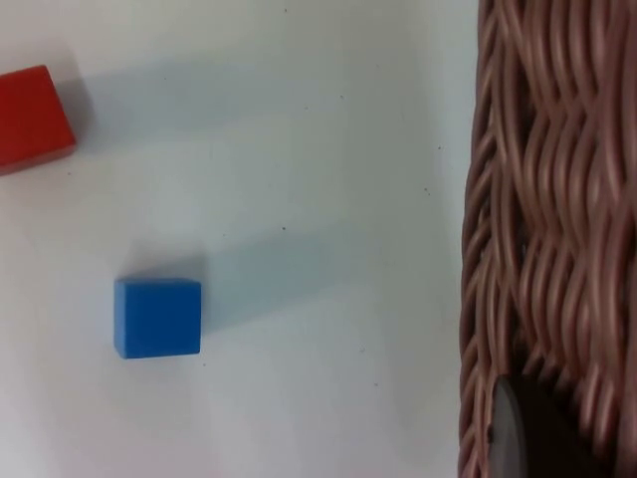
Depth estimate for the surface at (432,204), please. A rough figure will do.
about 32 centimeters

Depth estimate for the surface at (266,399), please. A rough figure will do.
about 28 centimeters

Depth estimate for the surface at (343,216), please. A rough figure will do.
about 30 centimeters

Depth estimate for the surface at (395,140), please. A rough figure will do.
about 31 centimeters

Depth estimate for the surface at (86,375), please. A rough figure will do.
about 25 centimeters

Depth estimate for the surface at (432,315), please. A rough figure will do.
about 32 centimeters

